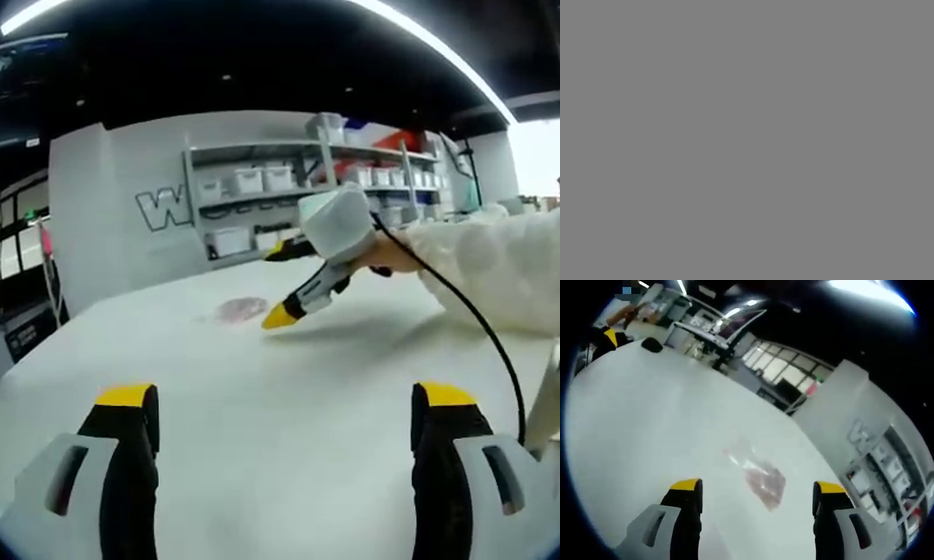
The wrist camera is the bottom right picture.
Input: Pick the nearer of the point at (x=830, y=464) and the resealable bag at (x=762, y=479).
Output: That's the resealable bag at (x=762, y=479).
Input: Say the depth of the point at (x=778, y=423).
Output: The point at (x=778, y=423) sits about 0.61 m away.
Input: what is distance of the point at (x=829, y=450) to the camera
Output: I'd estimate 2.11 m.
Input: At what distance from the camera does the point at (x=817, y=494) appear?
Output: Approximately 0.09 m.
